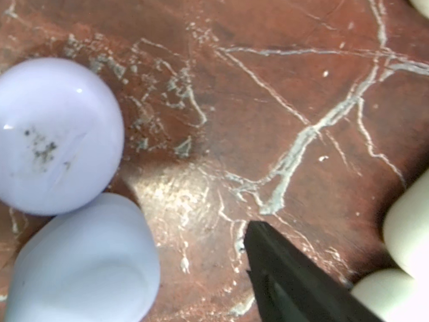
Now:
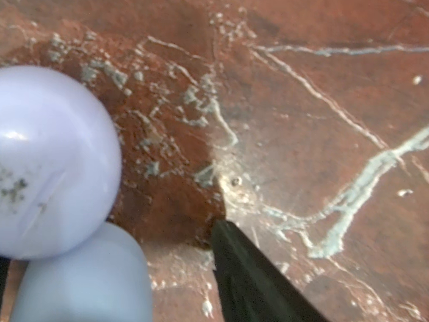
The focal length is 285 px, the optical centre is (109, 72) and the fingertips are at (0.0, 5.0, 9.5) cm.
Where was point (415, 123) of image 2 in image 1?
[326, 105]
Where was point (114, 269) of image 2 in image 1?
[124, 221]
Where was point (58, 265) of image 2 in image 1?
[76, 219]
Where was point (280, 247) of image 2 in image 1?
[239, 206]
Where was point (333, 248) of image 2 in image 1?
[277, 206]
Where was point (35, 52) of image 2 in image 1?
[54, 48]
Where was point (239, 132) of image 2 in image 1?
[208, 113]
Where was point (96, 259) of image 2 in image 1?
[106, 214]
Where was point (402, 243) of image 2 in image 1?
[323, 198]
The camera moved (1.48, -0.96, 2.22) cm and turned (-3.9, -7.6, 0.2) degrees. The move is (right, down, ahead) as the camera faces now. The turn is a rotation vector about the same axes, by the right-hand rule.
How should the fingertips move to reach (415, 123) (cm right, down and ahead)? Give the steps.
Same point in image 1: (326, 105)
Lens distortion: small
Corrected for the turn = (326, 105) rotated by (3.9, 7.6, -0.2) degrees = (391, 87)
Disparity in y = 87 - 123 = -36 px
Pixels from centre = 87 - 72 = 15 px
Depth = (focal length × move down - pixels from centre × move ahead) / disparity = (285 × (-0.96) - 15 × 2.22) / (-36) = (-273.6 - 33.3) / (-36) = -306.9 / (-36) = 8.5 cm
Right of the camera = (x - centre x) × depth / focal length = (415 - 109) × 8.5 / 285 = 9.1 cm
Down from the camera = (y - centre y) × depth / focal length = (123 - 72) × 8.5 / 285 = 1.5 cm
From the fingertips = (right, down, depth) - fingertips = (9.1, 1.5, 8.5) - (0.0, 5.0, 9.5) = (9.1, -3.5, -1.0) cm
Would closing now pinch that exact spot? no
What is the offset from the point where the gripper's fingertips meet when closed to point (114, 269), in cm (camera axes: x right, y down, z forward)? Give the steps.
Same point in image 1: (124, 221)
Lens distortion: small
Corrected for the turn = (124, 221) rotated by (3.9, 7.6, -0.2) degrees = (162, 199)
Disparity in y = 199 - 269 = -70 px
Pixels from centre = 199 - 72 = 127 px
Depth = (focal length × move down - pixels from centre × move ahead) / disparity = (285 × (-0.96) - 127 × 2.22) / (-70) = (-273.6 - 281.94) / (-70) = -555.54 / (-70) = 7.9 cm
Right of the camera ≈ 0.2 cm
Down from the camera ≈ 5.1 cm
From the fingertips = (right, down, depth) - fingertips = (0.2, 5.1, 7.9) - (0.0, 5.0, 9.5) = (0.2, 0.1, -1.6) cm
Would closing now pinch that exact spot? yes
